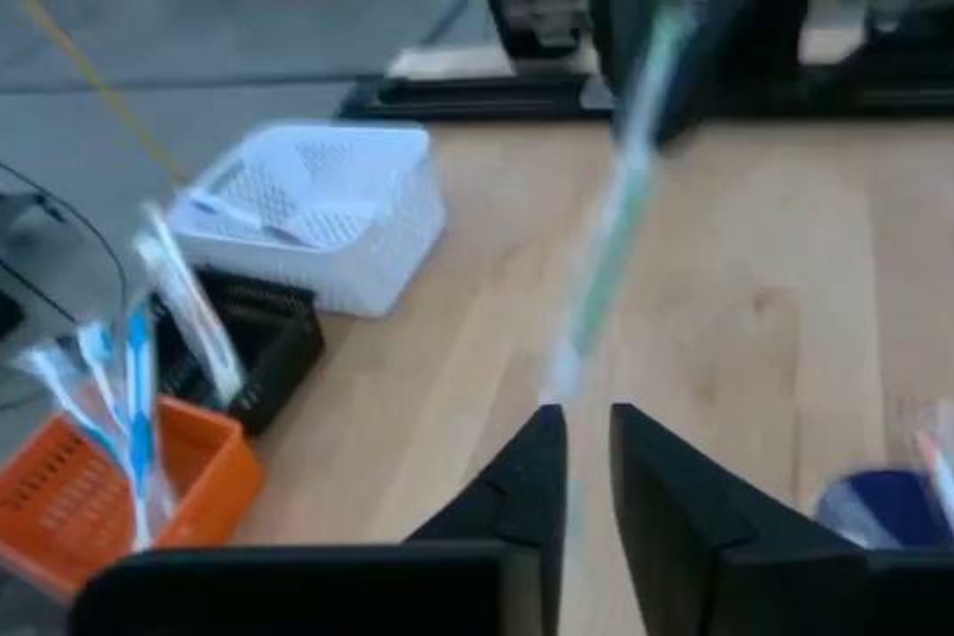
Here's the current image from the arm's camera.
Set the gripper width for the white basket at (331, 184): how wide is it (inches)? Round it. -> The white basket at (331, 184) is approximately 9 inches in width.
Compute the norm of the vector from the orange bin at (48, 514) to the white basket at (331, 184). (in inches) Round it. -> Between the orange bin at (48, 514) and the white basket at (331, 184), the distance is 13 inches.
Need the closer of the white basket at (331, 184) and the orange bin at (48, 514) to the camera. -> Of the two, the white basket at (331, 184) and the orange bin at (48, 514), the one nearest the camera is the orange bin.
